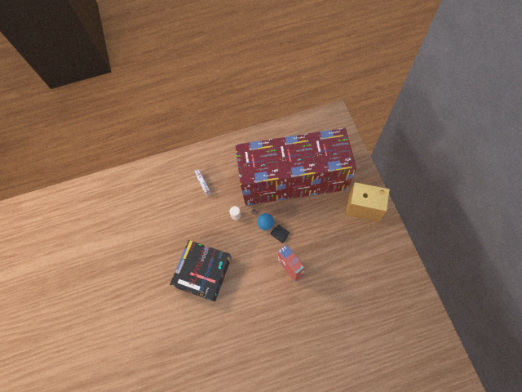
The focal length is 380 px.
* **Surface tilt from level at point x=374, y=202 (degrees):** 0
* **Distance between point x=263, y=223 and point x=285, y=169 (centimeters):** 13
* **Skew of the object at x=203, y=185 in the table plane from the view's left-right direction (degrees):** 62
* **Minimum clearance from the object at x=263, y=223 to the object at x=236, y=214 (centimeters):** 4
